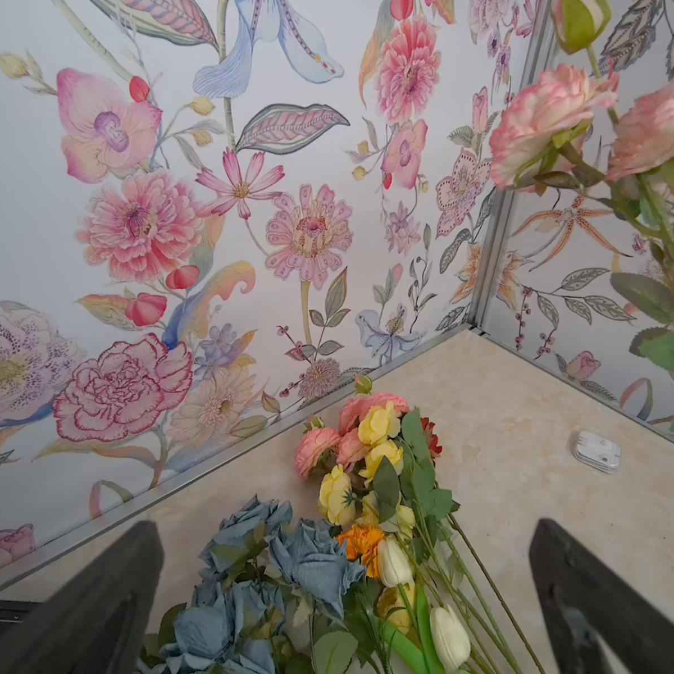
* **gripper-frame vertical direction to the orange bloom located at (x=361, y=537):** down
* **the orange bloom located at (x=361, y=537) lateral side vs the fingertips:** right
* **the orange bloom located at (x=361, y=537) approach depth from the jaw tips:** 0.202 m
